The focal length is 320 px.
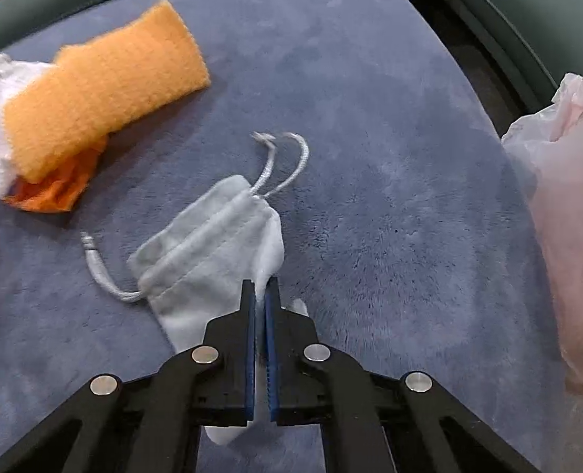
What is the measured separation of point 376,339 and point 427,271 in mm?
40

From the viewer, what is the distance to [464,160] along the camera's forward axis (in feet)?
0.543

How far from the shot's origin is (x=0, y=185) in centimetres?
13.9

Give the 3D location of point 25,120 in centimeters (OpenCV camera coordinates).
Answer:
(-15.0, -6.4, 13.1)

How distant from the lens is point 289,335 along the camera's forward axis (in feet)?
0.311

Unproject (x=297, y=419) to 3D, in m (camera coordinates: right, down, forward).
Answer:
(0.002, 0.045, 0.072)

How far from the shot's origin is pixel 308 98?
0.600 feet

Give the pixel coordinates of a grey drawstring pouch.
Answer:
(205, 251)

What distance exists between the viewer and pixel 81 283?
146mm

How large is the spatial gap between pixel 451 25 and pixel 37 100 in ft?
3.913

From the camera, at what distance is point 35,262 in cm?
15.0

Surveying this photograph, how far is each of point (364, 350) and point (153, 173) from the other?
0.464 feet

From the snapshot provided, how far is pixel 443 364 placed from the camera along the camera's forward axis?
129 mm

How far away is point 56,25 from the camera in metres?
0.252

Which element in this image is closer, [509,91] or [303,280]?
[303,280]

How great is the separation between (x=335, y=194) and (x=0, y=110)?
246 mm

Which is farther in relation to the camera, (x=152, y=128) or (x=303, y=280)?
(x=152, y=128)
